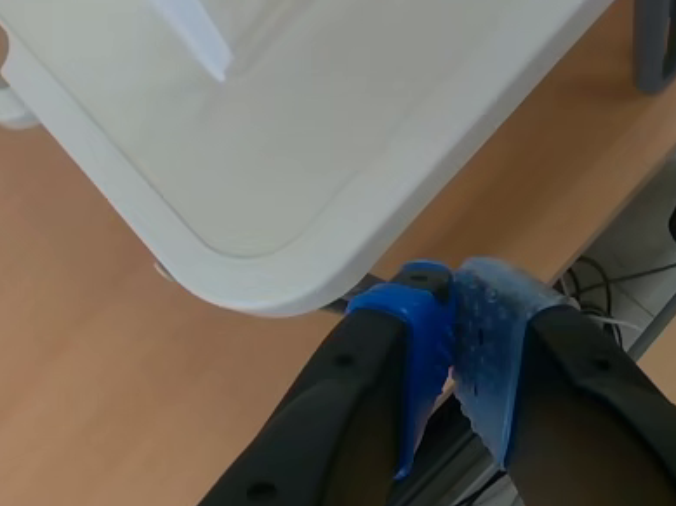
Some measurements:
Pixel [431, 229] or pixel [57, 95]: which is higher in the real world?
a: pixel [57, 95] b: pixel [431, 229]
a
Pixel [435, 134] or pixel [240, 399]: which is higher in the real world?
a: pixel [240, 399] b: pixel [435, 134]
b
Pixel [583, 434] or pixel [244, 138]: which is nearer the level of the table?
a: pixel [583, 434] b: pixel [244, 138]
b
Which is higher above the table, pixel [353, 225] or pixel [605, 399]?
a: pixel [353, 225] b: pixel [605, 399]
b
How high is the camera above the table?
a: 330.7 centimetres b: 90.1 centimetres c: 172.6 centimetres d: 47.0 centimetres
d
